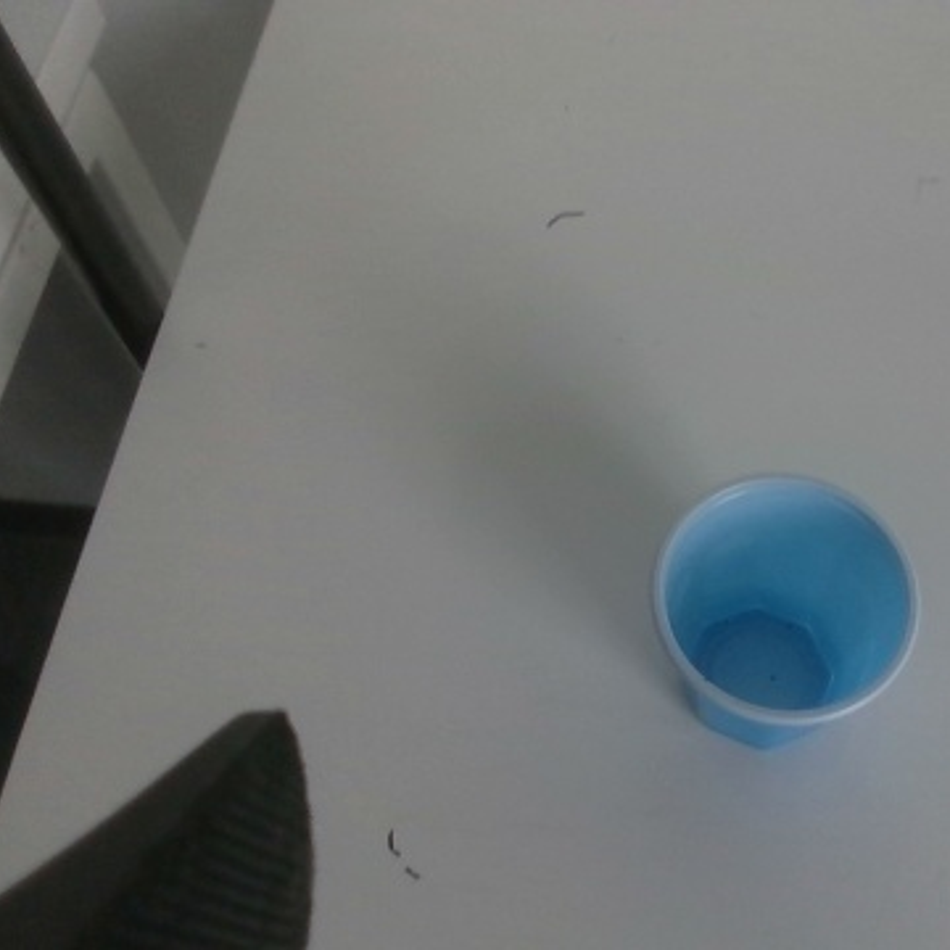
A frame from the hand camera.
How far is the cup at (x=785, y=613) displaced sideways from the gripper fingers? In cm, please.
right: 4.4
With respect to the gripper, is the black bar at (x=51, y=172) located on the left or on the right?
left
Distance the end effector must still advance to come level with the cup at (x=785, y=613)? In cm, please. Number only.
25.5
Is it an upward or downward move in the gripper's image to point at the black bar at (x=51, y=172)?
up
Let me know the depth of the black bar at (x=51, y=172). In cm, please. Number only.
39.4
